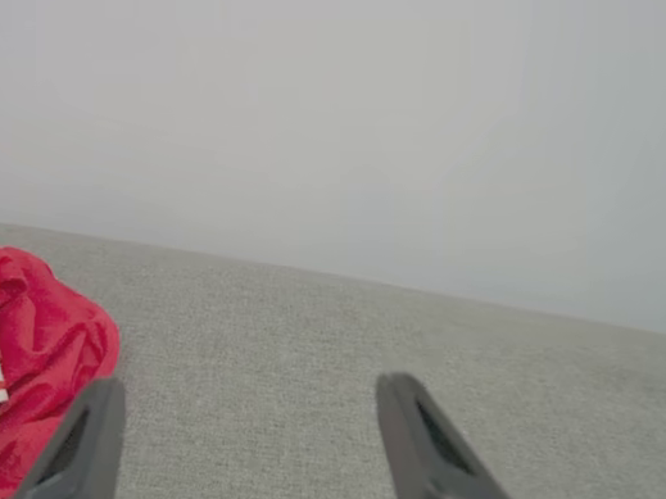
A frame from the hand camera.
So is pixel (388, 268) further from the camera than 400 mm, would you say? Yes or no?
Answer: Yes
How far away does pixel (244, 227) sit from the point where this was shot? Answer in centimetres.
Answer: About 59.9 cm
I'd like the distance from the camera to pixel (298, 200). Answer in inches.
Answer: About 23.3 in
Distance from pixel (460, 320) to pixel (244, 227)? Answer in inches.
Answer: About 9.5 in
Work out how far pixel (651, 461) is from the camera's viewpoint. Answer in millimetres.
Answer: About 336 mm
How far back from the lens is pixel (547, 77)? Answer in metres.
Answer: About 0.568 m
